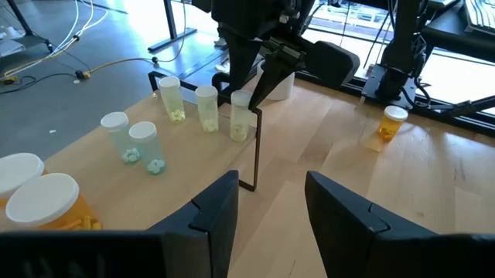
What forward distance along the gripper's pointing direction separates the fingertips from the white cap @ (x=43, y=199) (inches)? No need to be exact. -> Roughly 3 in ahead of the tips.
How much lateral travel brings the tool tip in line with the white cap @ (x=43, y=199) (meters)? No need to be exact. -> That's 0.17 m to the left.
